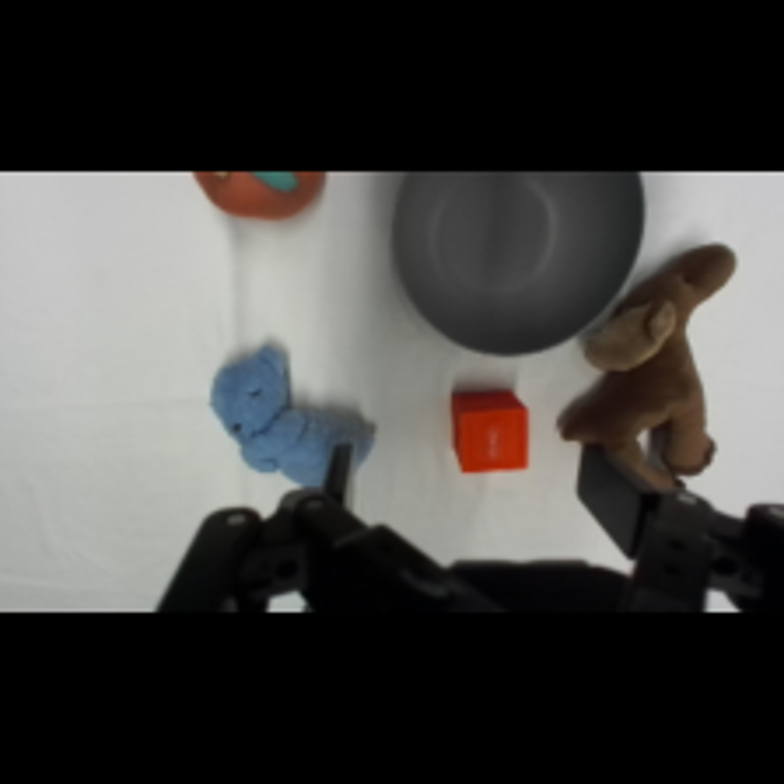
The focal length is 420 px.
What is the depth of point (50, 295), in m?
0.378
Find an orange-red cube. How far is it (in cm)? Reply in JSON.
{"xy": [488, 428], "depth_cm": 35.9}
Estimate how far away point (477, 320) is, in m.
0.356
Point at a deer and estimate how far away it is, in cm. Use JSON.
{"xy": [652, 376], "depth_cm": 34.2}
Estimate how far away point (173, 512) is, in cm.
44.2
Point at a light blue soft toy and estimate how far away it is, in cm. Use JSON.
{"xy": [278, 414], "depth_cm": 37.1}
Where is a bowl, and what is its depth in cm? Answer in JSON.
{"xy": [516, 250], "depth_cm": 35.9}
